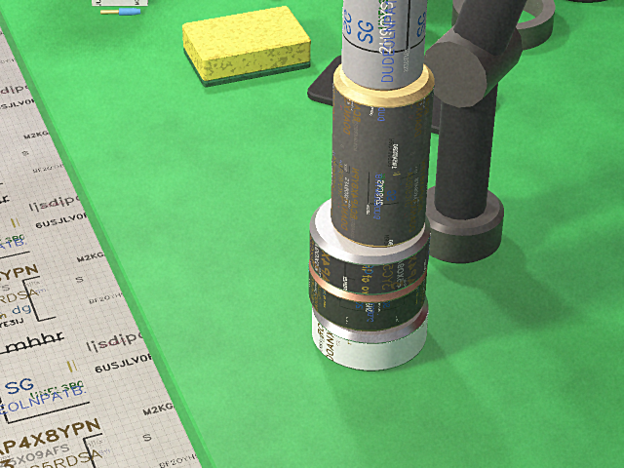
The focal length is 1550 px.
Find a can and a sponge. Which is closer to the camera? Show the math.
Can: pixel (380, 160), depth ~ 101.3 cm
Sponge: pixel (246, 46), depth ~ 141.4 cm
Comparison: 101.3 < 141.4
Closer: can
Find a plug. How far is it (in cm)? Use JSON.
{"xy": [122, 12], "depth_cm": 151.3}
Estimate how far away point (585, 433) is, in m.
1.072
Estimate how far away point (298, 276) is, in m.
1.203
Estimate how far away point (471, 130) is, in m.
1.153
